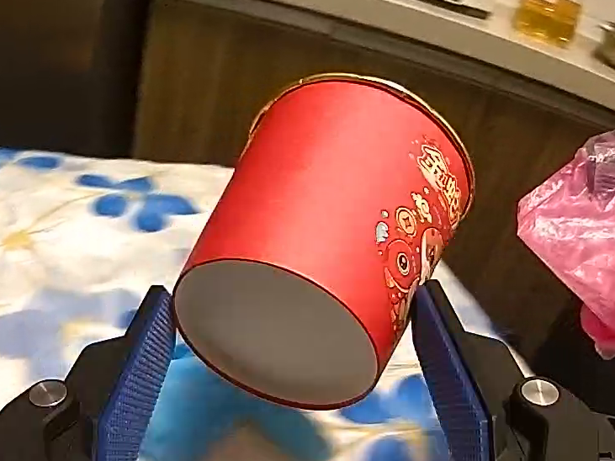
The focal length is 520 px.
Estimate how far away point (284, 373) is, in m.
0.12
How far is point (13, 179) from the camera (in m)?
0.36
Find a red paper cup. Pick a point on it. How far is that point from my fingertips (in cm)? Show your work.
Where the fingertips would meet: pixel (294, 302), depth ≈ 13.1 cm
Red paper cup: pixel (344, 200), depth ≈ 11.4 cm
Forward = object depth - fingertip depth = 11.4 - 13.1 = -1.7 cm
Right of the fingertips ≈ 1.1 cm
Down from the fingertips ≈ -2.8 cm
Distance = √(forward² + right² + down²) = √((-1.7)² + 1.1² + (-2.8)²) = 3.5 cm
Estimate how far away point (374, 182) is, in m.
0.12
